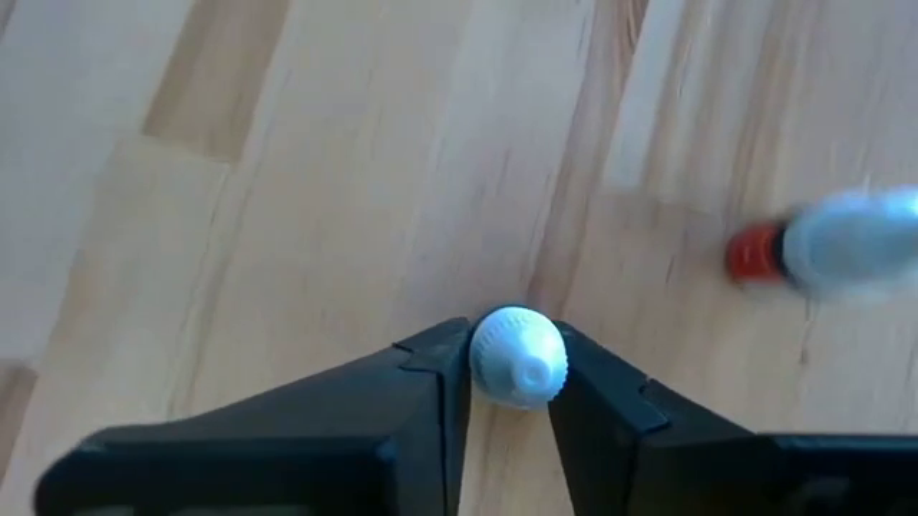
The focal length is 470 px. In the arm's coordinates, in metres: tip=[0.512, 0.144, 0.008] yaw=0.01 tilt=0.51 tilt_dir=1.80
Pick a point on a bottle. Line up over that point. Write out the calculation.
Bottle: at (836, 251)
Spot straight below the gripper: (512, 338)
Error right in the image ≈ 0.053 m
Error up in the image ≈ 0.015 m
Image right, in the arm's axes = (cos(yaw), sin(yaw)) = (cos(0.01), sin(0.01)) = (1.000, 0.010)
Image up, in the arm's axes = (-sin(yaw), cos(yaw)) = (-0.010, 1.000)
Move = error right * image right + error up * image up = 0.053 * (1.000, 0.010) + 0.015 * (-0.010, 1.000) = (0.053, 0.016) m
Goal = tip + move = (0.512, 0.144) + (0.053, 0.016) = (0.565, 0.160) m
Distance to move = sqrt(0.053^2 + 0.016^2) = 0.055 m
Lined up to begin with (within 0.02 m)? 0.055 >= 0.02, so no
